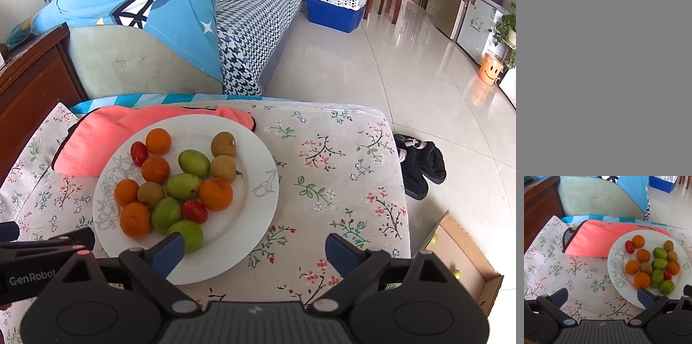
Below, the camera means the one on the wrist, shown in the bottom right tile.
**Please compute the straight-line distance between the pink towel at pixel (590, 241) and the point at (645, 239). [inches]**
Roughly 5.5 in.

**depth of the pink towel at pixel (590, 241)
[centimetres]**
Maybe 27.3 cm.

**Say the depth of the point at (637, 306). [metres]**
About 0.199 m from the camera.

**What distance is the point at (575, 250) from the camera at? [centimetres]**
26.3 cm, roughly.

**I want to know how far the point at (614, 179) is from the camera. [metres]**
Roughly 0.273 m.

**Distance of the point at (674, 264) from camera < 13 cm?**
nope

